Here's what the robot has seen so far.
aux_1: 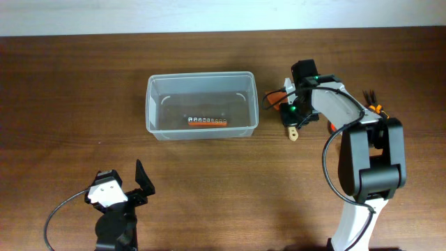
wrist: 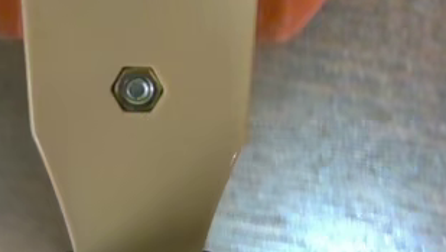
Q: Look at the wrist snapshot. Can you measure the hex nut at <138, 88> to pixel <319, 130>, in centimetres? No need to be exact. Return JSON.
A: {"value_cm": 4}
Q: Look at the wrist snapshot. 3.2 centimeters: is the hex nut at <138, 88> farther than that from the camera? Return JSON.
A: {"value": true}
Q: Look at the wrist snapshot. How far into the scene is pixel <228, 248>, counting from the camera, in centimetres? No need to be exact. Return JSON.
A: {"value_cm": 10}
